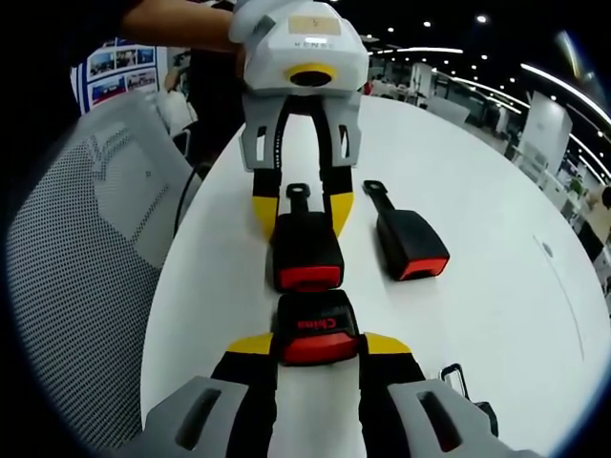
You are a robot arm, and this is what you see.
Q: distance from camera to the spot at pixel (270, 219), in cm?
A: 17.5 centimeters
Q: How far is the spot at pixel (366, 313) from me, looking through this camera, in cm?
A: 14.7 centimeters
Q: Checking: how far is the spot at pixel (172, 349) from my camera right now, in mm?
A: 114 millimeters
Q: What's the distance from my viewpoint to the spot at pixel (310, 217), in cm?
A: 18.3 centimeters
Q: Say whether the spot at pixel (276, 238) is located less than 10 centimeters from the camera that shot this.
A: no
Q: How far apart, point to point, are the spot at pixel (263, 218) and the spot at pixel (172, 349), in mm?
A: 139 millimeters
